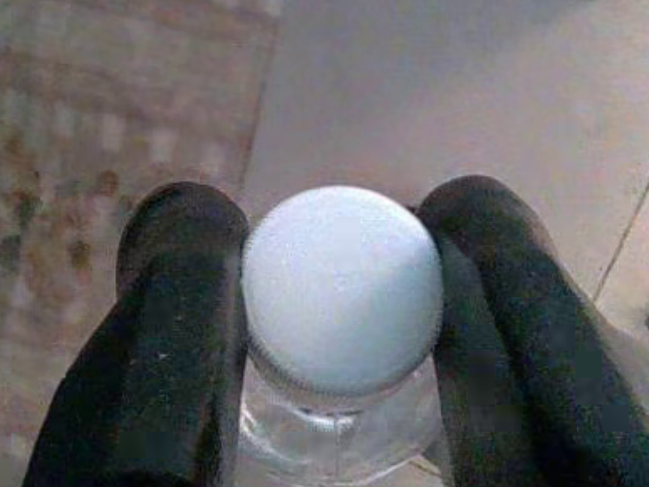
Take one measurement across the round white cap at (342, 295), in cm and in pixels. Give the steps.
Actual span ≈ 2.6 cm
Endpoints: (342, 187), (342, 393)
Span in the image = 393 − 187 = 206 px
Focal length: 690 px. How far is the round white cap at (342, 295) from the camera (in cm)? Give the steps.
Depth = focal length × actual span ÷ span in the image = 690 × 2.6 ÷ 206 = 8.7 cm
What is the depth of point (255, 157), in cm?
68.5
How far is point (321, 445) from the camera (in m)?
0.10
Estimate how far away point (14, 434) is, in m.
0.73
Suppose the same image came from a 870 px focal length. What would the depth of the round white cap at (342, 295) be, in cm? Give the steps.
Depth = focal length × actual span ÷ span in the image = 870 × 2.6 ÷ 206 = 11.0 cm
